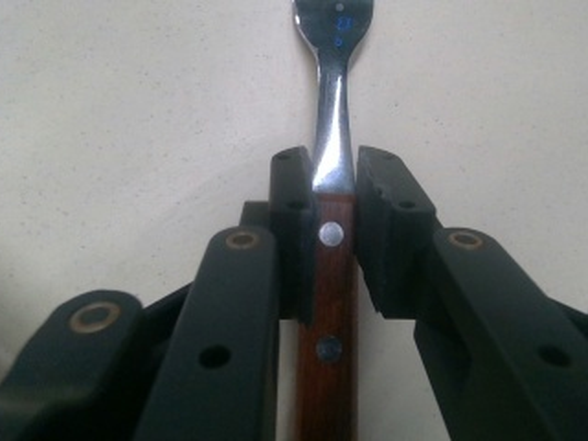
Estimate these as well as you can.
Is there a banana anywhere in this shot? No, there isn't.
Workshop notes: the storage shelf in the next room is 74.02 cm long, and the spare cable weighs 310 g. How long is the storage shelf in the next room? The storage shelf is 74.02 cm long.
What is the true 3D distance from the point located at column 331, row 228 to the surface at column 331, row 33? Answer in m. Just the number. 0.056
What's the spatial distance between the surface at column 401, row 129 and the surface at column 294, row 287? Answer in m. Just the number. 0.061
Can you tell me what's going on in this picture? A dark two-fingered gripper is positioned around a metal utensil with a riveted wooden handle, over a pale speckled surface.
